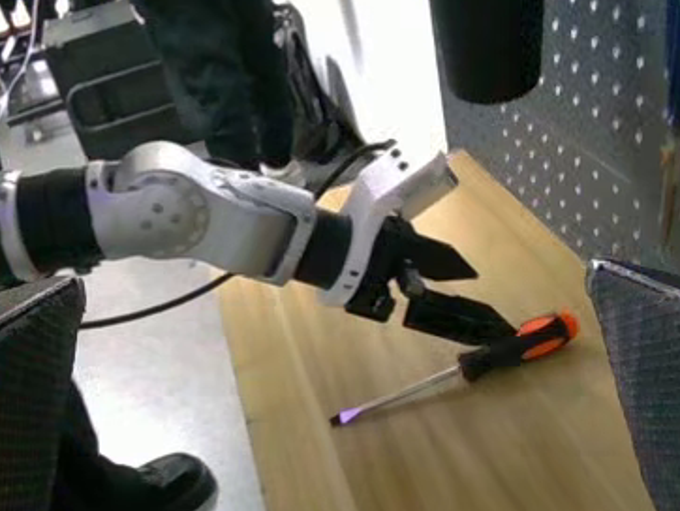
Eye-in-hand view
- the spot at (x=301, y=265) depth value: 45 cm
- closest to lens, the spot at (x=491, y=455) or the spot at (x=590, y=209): The spot at (x=491, y=455)
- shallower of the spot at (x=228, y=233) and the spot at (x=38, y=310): The spot at (x=38, y=310)
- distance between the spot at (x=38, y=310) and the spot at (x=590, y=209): 54 cm
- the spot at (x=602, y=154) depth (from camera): 52 cm
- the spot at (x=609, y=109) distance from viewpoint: 49 cm
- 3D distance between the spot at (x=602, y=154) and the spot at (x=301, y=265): 23 cm
